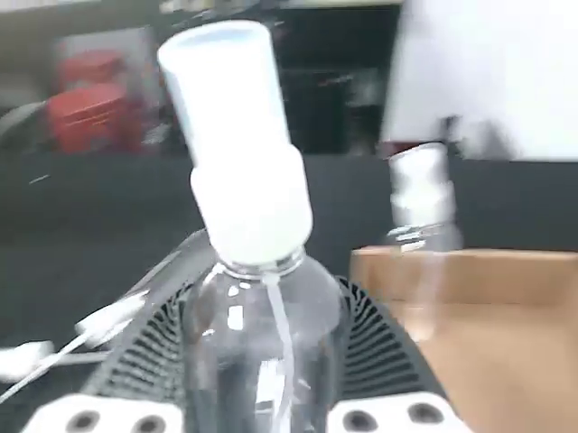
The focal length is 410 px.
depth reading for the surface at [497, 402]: 0.250 m
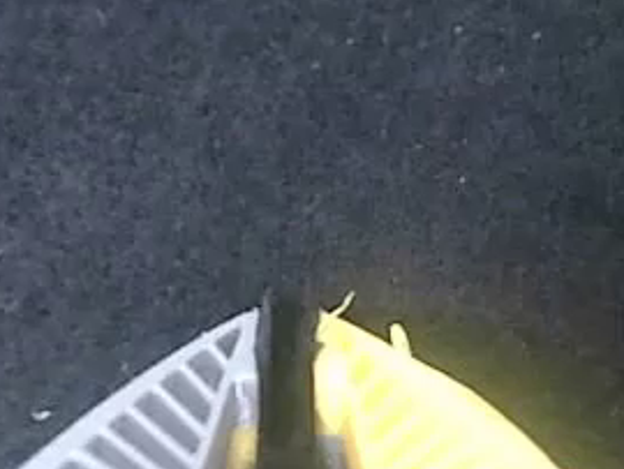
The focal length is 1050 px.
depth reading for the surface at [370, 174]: 0.127 m
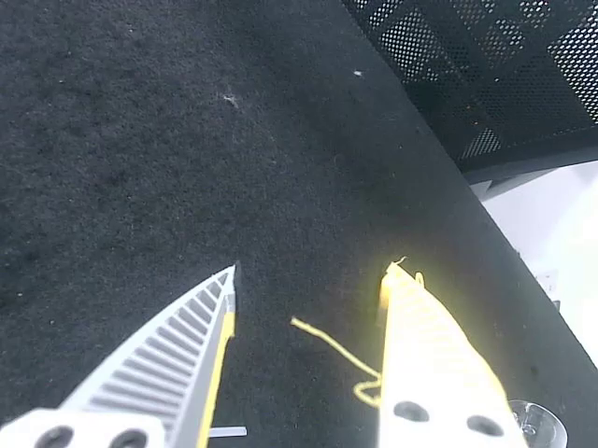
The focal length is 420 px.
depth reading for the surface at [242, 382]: 0.192 m
